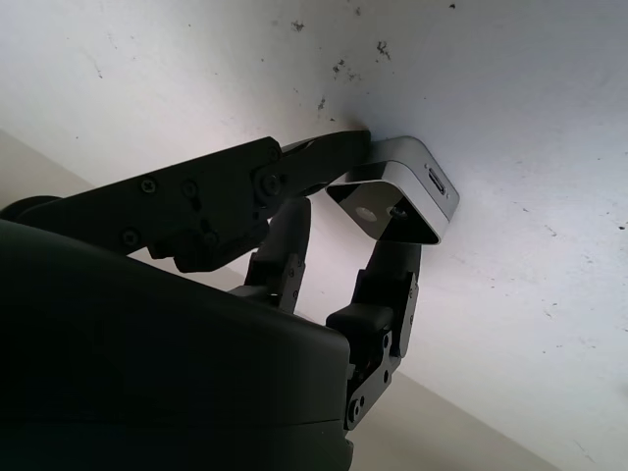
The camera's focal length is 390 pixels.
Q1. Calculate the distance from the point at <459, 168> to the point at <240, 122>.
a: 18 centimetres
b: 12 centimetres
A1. b: 12 centimetres

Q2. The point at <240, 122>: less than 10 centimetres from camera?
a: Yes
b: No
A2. b: No

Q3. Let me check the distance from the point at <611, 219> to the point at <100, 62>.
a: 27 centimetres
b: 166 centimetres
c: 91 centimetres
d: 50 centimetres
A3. a: 27 centimetres

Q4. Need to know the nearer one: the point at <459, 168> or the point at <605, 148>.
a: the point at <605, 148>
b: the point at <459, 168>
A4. a: the point at <605, 148>

